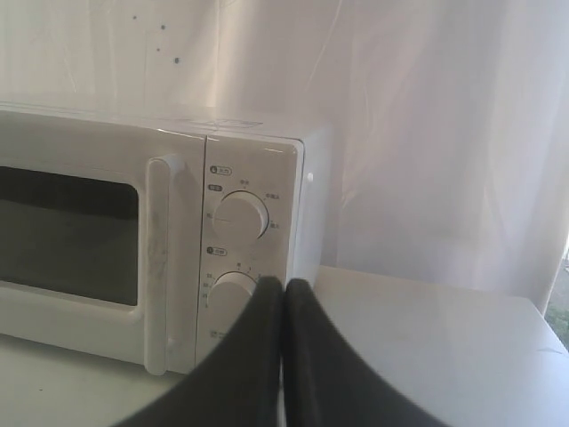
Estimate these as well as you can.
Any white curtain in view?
Yes.
